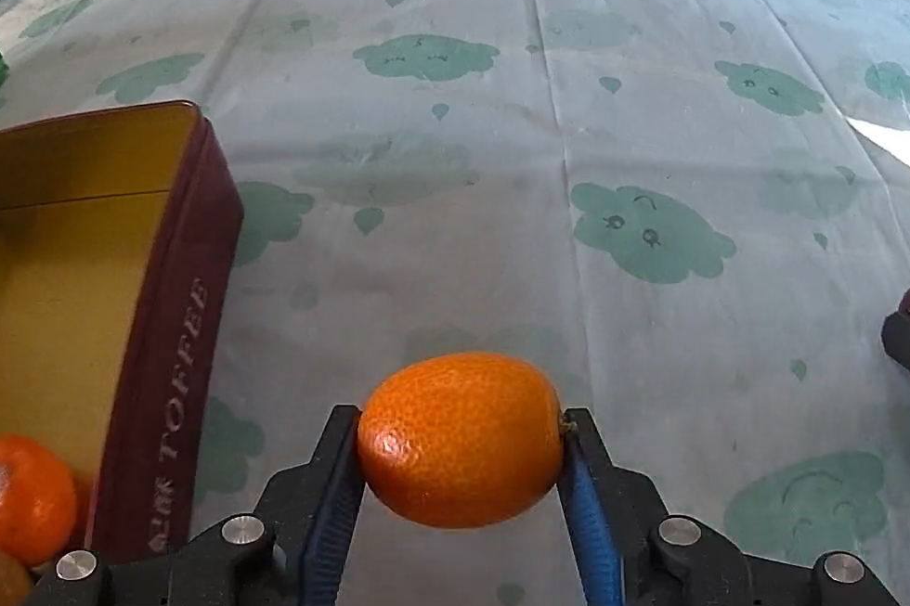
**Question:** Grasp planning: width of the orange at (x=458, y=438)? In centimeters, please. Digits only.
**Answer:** 3.7

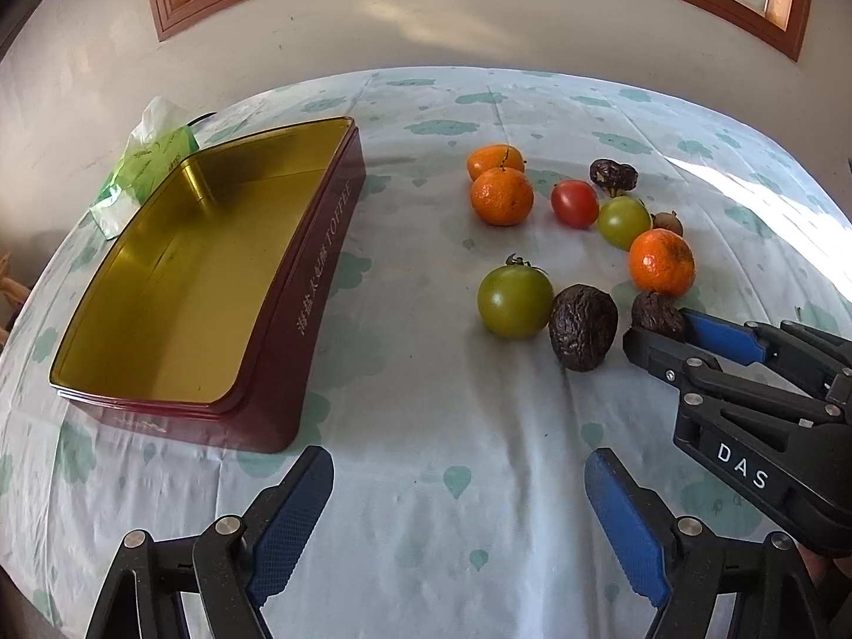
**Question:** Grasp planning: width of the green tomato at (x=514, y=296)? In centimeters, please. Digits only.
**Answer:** 3.7

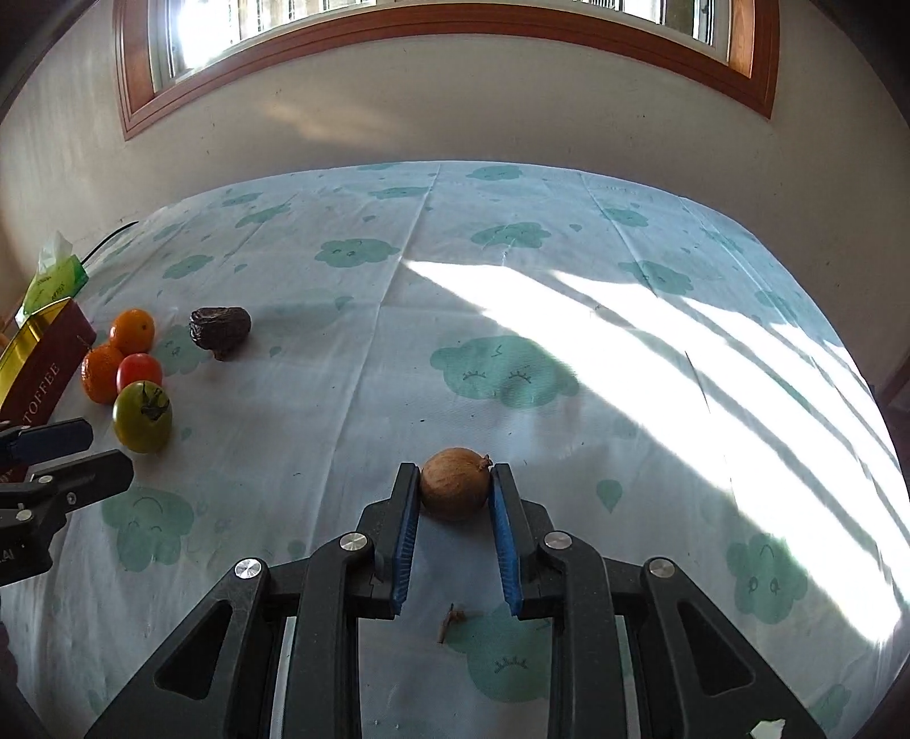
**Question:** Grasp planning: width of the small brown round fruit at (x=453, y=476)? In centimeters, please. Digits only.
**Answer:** 2.2

